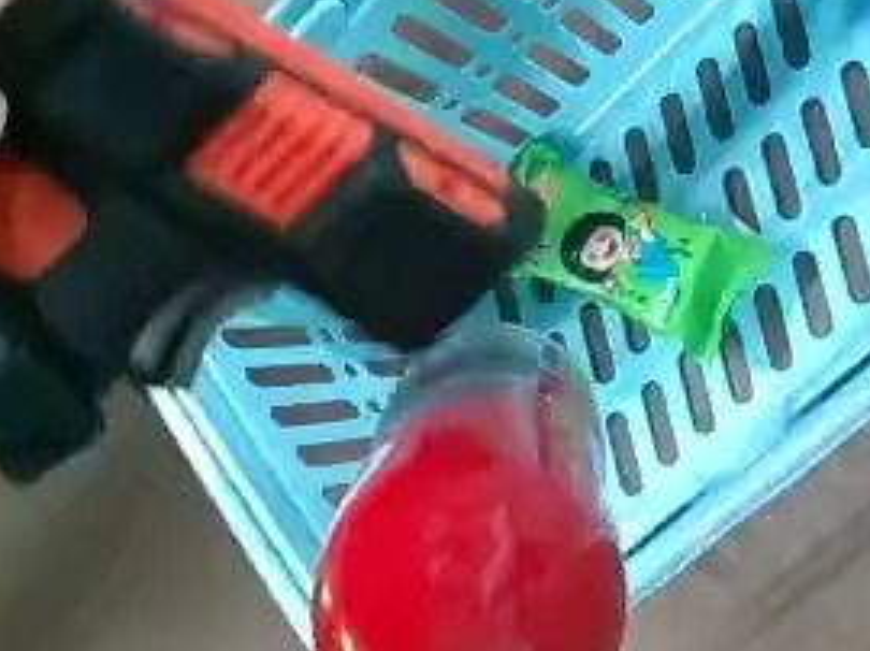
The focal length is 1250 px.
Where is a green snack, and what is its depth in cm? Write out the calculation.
Location: (675, 272)
Edge pixels: (601, 297), (646, 204)
Apparent span = sqrt((646 - 601)^2 + (297 - 204)^2) = 103 px
Real span: about 4.3 cm
Depth = focal length * real span / apparent span = 1250 * 4.3 / 103 = 52.2 cm
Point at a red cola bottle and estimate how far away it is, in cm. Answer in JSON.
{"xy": [472, 578], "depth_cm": 17.3}
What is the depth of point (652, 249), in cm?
51.8
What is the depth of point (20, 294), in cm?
21.9
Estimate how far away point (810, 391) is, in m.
0.353
